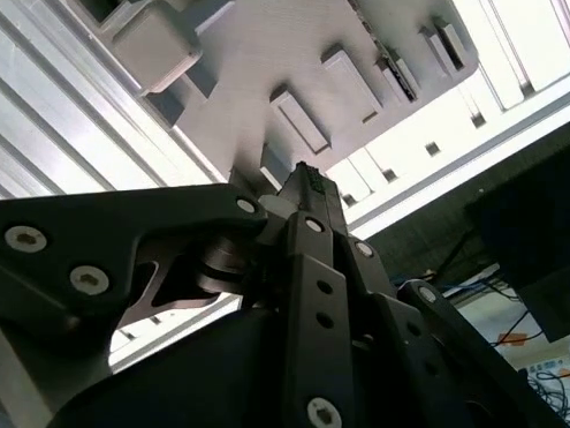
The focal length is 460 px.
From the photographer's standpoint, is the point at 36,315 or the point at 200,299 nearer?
the point at 36,315

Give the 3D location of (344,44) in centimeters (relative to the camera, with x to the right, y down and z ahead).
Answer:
(4.2, -11.9, 32.3)

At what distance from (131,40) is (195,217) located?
0.404 ft

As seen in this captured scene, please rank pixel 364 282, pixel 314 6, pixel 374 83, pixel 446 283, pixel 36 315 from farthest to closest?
pixel 446 283
pixel 374 83
pixel 314 6
pixel 364 282
pixel 36 315

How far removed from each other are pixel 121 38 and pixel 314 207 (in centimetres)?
11.9

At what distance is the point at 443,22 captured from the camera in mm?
303

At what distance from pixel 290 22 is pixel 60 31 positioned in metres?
0.168

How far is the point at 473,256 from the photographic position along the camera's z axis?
1.377m

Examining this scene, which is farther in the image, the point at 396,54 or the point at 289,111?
the point at 289,111

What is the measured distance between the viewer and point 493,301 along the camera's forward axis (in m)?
1.335

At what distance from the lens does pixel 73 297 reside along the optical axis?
0.072m

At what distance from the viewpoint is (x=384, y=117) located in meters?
0.348

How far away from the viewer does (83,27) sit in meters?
0.327

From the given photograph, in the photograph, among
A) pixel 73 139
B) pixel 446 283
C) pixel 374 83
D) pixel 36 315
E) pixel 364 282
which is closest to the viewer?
pixel 36 315

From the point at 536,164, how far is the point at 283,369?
1379mm

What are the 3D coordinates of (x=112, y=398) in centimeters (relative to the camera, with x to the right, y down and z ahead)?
(-2.3, 2.5, 6.1)

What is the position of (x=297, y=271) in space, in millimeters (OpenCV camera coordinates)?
(3, 12, 97)

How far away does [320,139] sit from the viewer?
351 mm

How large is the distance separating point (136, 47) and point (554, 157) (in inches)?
51.22

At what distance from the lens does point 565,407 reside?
5.184 ft

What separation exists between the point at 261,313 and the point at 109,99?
31.7 centimetres

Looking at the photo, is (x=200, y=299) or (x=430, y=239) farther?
(x=430, y=239)

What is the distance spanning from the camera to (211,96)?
13.54 inches
